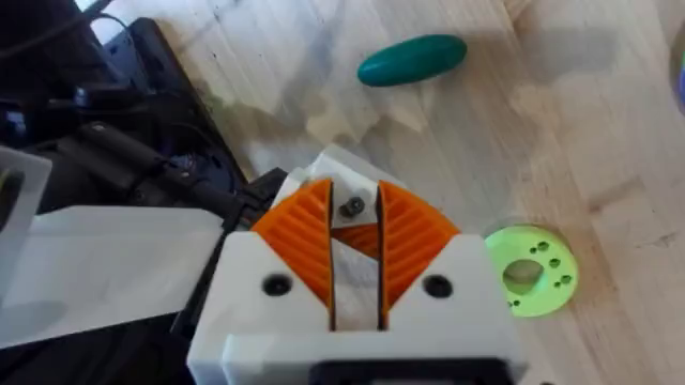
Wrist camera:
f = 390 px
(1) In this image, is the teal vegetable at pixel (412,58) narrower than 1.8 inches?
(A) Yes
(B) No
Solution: A
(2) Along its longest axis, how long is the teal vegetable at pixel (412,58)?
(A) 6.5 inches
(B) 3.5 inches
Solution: B
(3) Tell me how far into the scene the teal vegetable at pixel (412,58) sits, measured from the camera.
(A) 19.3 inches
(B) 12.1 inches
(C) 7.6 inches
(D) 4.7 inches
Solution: B
